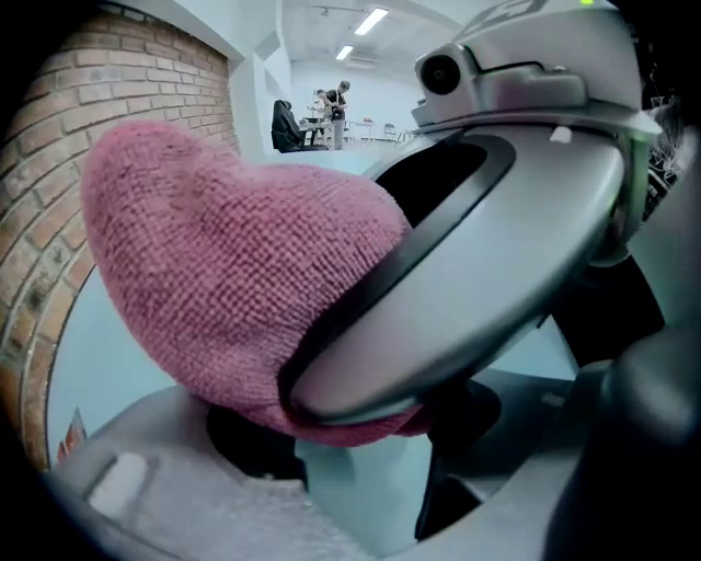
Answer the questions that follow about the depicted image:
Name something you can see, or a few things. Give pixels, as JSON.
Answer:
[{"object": "cloth", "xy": [219, 285]}, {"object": "pale remote", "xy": [118, 485]}]

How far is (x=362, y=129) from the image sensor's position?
3846 mm

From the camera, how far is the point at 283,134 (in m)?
1.512

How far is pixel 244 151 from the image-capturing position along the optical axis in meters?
0.958
